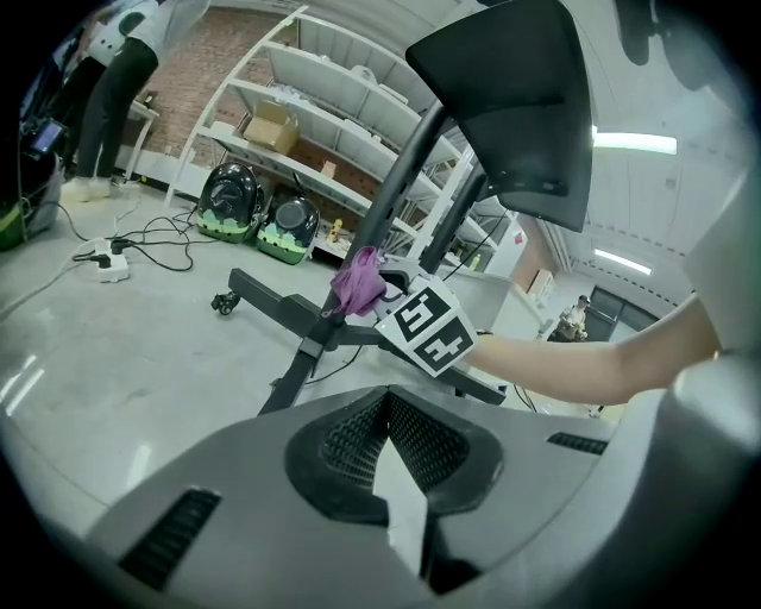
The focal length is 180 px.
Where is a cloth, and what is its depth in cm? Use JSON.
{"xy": [354, 278], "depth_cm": 25.8}
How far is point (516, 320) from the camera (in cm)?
56.1
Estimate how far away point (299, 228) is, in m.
0.926
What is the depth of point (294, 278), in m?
0.843
